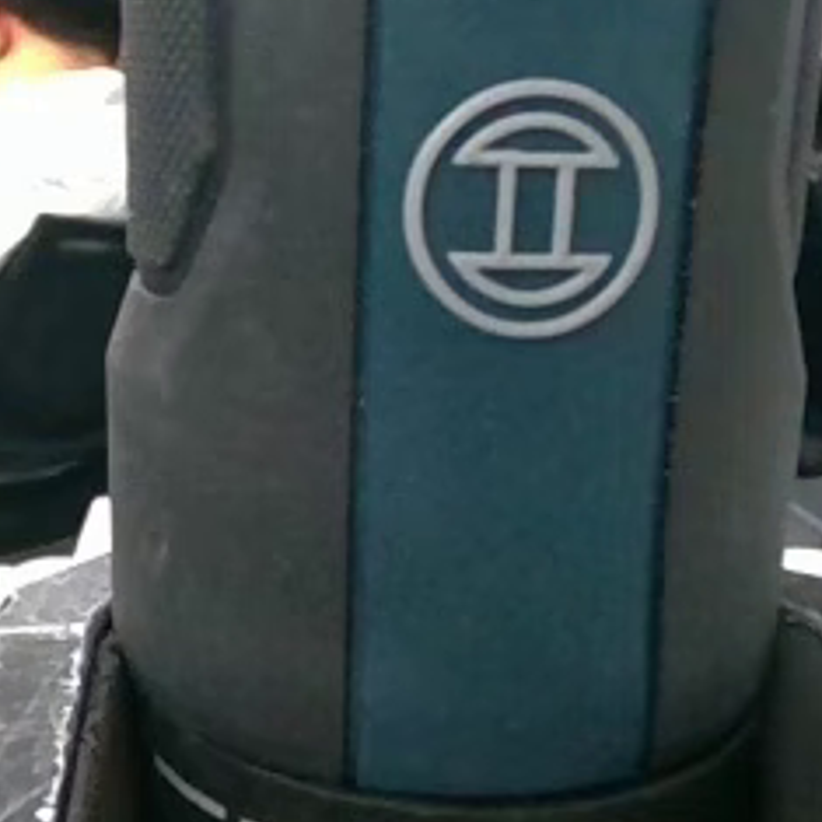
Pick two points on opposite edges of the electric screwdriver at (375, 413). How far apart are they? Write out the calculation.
True span ≈ 3.6 cm
Opposite edges: (112, 408), (794, 423)
Apparent span = √((794 − 112)² + (423 − 408)²) = 682 px
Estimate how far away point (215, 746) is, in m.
0.074
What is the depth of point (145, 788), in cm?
7.9
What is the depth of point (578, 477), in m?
0.067
